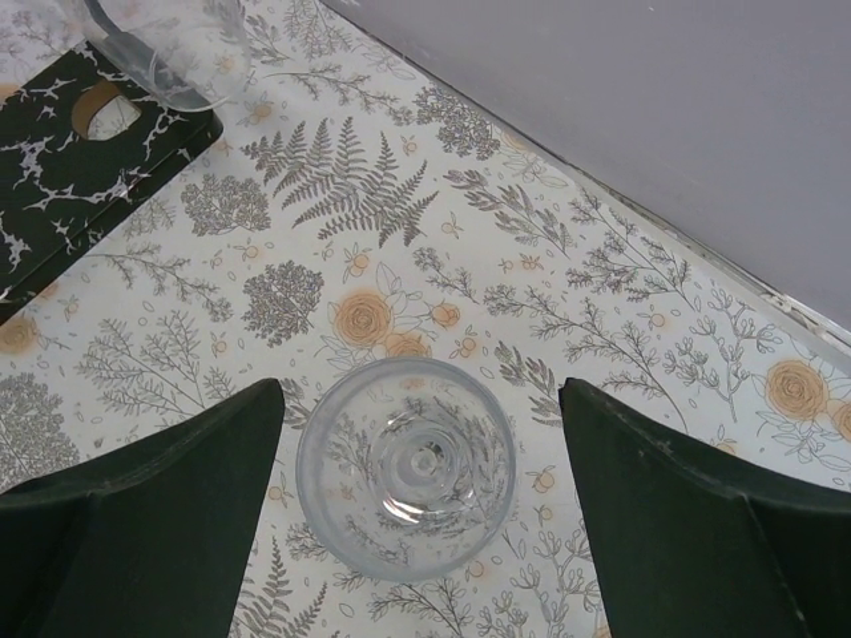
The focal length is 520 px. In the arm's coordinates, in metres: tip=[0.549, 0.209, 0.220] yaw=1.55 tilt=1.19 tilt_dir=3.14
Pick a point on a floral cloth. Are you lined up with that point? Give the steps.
Floral cloth: at (362, 222)
Spot straight below the gripper: (435, 450)
Gap right in the image ≈ -0.053 m
Gap up in the image ≈ 0.162 m
Image right, in the arm's axes = (cos(yaw), sin(yaw)) = (cos(1.55), sin(1.55)) = (0.021, 1.000)
Image up, in the arm's axes = (-sin(yaw), cos(yaw)) = (-1.000, 0.021)
Move = gap right × image right + gap up × image up = -0.053 × (0.021, 1.000) + 0.162 × (-1.000, 0.021) = (-0.163, -0.050) m
Goal = tip + move = (0.549, 0.209) + (-0.163, -0.050) = (0.386, 0.159) m
Length of the move = √((-0.163)² + (-0.050)²) = 0.170 m
Lined up (within 0.02 m)? 0.170 ≥ 0.02, so no
